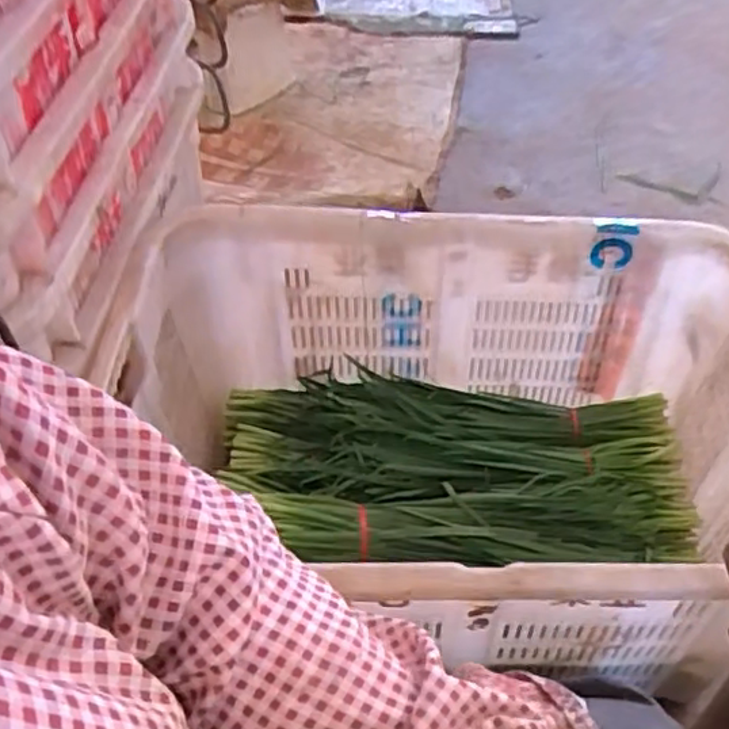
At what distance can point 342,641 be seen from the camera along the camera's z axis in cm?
35.4

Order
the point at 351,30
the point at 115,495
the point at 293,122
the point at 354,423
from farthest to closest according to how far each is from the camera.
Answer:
the point at 351,30
the point at 293,122
the point at 354,423
the point at 115,495

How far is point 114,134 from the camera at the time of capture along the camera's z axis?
0.829 m

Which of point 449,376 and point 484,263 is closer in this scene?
point 484,263

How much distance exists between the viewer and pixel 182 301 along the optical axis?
3.035ft

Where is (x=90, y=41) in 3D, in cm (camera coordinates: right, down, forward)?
(-23.5, -27.6, 77.6)

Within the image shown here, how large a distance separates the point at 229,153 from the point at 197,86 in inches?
17.96

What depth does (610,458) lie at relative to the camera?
0.922 meters

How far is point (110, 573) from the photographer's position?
307 millimetres

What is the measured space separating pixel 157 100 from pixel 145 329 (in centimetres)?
27.7

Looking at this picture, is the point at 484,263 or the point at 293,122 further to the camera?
the point at 293,122

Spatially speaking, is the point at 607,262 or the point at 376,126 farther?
the point at 376,126

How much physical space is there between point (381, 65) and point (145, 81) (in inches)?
37.09

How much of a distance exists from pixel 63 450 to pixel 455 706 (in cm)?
20.1

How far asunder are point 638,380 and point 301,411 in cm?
43.0

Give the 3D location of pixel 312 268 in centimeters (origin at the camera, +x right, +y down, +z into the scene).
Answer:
(-5.1, -9.8, 89.8)

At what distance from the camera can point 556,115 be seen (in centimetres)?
160.9

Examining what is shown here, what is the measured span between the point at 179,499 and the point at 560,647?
0.465m

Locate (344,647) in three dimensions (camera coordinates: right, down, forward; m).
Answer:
(-0.008, 0.132, 0.352)

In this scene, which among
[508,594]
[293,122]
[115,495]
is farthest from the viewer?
[293,122]

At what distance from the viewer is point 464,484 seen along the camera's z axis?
881 mm

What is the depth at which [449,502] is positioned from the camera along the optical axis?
828 mm

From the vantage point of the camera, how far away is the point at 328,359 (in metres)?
0.989
